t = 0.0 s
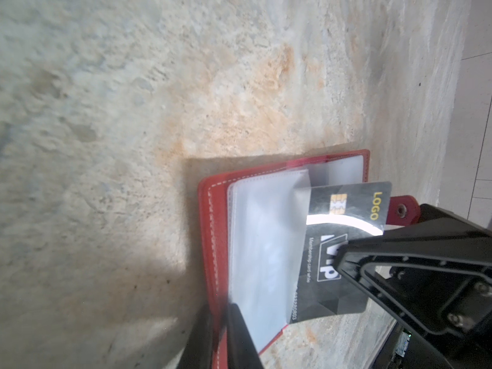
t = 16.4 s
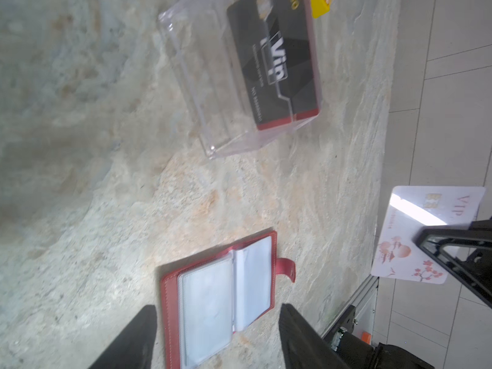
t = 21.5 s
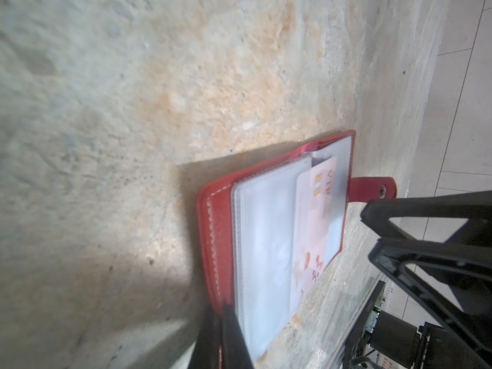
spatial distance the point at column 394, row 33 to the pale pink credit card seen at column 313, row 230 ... 22 centimetres
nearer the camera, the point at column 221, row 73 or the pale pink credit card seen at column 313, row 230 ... the point at column 221, row 73
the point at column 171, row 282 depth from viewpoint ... 7 centimetres
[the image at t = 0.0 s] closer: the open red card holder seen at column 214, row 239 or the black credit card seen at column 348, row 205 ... the open red card holder
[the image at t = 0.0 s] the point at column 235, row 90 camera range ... 9 centimetres
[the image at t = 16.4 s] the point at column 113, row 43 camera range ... 13 centimetres
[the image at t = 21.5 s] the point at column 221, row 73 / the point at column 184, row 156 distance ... 3 centimetres
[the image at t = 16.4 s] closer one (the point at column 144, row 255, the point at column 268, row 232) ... the point at column 144, row 255
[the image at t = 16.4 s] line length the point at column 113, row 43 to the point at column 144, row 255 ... 14 centimetres
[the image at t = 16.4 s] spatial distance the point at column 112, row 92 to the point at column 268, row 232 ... 21 centimetres
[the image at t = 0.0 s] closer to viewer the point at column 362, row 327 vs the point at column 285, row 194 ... the point at column 285, row 194
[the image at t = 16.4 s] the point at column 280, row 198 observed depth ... 28 centimetres
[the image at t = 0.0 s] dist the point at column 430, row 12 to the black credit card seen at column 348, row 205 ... 30 centimetres
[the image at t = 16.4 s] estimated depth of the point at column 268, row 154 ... 25 centimetres
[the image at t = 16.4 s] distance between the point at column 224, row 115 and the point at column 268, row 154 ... 8 centimetres
